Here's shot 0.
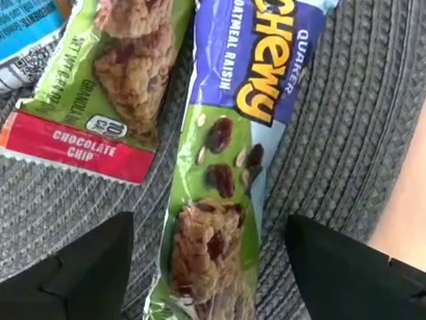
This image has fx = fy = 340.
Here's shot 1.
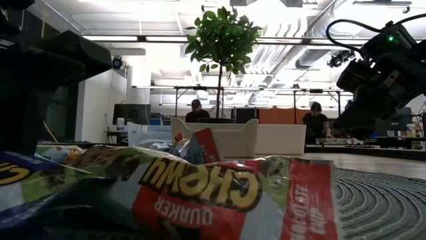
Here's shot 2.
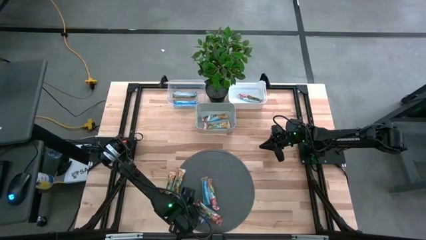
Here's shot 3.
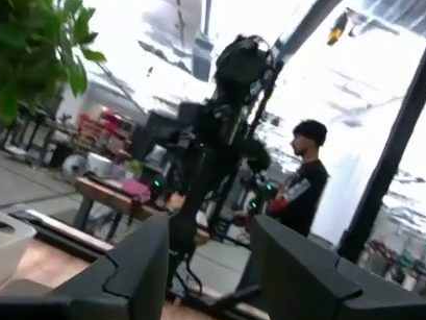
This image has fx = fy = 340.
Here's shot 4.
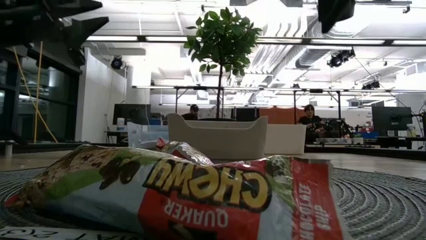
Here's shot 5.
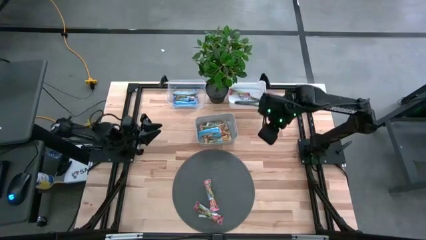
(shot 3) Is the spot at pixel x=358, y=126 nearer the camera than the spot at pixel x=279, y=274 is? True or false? false
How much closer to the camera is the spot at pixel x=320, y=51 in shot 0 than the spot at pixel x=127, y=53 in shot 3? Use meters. 5.105 m
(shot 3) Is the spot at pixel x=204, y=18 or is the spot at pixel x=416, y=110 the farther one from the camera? the spot at pixel x=204, y=18
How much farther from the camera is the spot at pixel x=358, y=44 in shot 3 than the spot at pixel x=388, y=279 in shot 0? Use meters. 3.976 m
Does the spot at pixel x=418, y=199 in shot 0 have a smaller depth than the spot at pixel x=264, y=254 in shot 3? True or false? false
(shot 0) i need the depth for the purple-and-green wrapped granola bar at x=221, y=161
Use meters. around 0.088 m
